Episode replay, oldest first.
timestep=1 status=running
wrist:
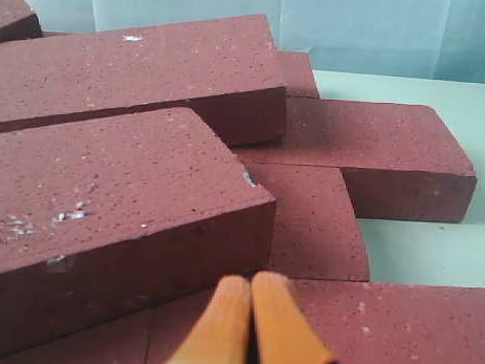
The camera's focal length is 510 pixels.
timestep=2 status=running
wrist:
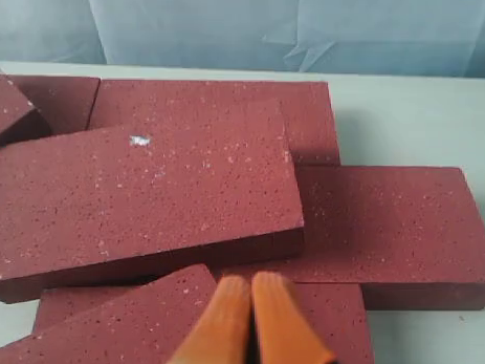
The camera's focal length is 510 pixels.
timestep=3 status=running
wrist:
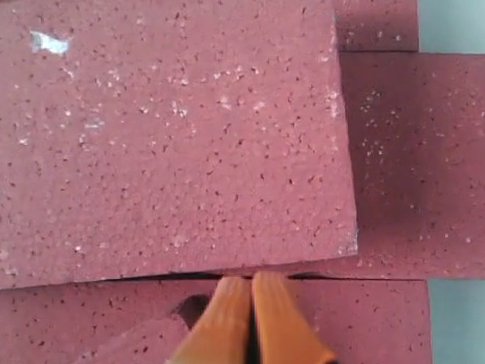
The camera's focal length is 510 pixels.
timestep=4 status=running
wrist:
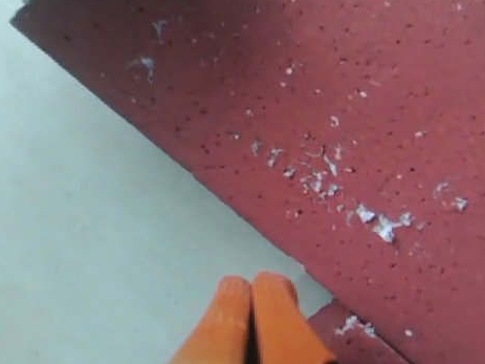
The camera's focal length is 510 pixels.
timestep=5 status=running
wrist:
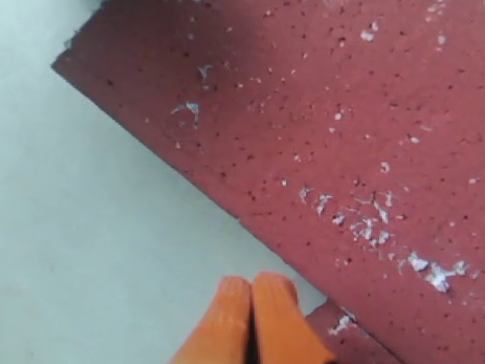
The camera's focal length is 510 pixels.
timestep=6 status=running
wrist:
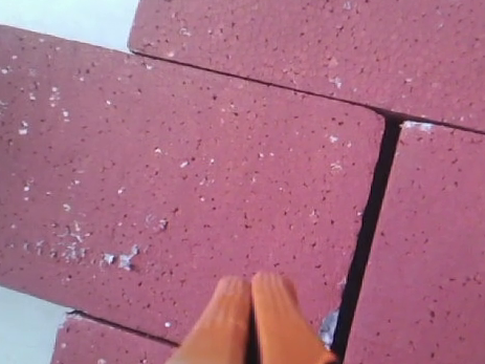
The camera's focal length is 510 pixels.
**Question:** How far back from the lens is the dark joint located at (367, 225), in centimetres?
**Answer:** ~21.6 cm

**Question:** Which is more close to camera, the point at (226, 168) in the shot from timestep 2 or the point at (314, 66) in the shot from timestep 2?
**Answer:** the point at (226, 168) in the shot from timestep 2

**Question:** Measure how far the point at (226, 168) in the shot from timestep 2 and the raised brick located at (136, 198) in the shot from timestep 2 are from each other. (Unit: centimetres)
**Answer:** ~7.1 cm

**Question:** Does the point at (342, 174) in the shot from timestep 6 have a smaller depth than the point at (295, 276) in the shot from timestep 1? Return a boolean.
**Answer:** true

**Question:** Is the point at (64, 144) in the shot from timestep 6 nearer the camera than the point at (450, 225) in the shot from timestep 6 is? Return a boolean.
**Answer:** false

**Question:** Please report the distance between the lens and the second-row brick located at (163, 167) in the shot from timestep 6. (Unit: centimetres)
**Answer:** ~23.3 cm

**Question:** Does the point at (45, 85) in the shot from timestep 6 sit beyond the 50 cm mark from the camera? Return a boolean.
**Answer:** false

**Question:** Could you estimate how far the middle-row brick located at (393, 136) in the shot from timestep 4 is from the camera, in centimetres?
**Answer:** ~16.1 cm

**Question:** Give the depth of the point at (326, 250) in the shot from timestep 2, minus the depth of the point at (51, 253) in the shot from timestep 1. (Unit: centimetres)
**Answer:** 18.1 cm

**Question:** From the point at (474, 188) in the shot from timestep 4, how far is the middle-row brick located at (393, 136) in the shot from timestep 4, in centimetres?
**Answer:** ~2.9 cm

